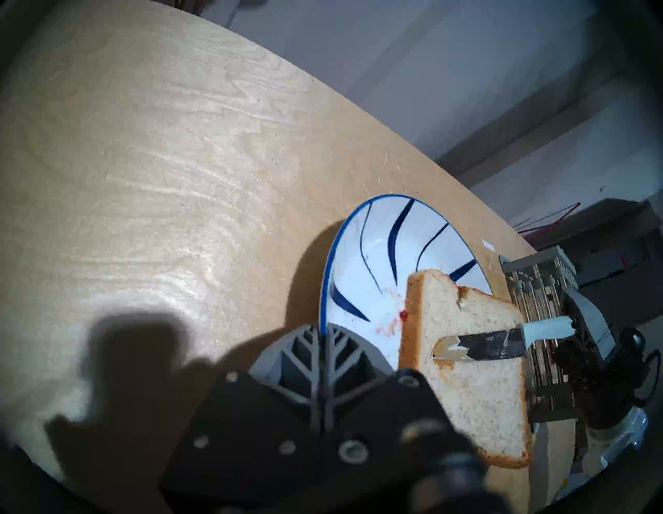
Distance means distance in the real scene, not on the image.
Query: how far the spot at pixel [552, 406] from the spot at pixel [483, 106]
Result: Roughly 75.7 inches
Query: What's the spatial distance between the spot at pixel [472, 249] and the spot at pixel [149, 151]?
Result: Roughly 14.0 inches
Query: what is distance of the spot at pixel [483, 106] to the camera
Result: Roughly 60.7 inches
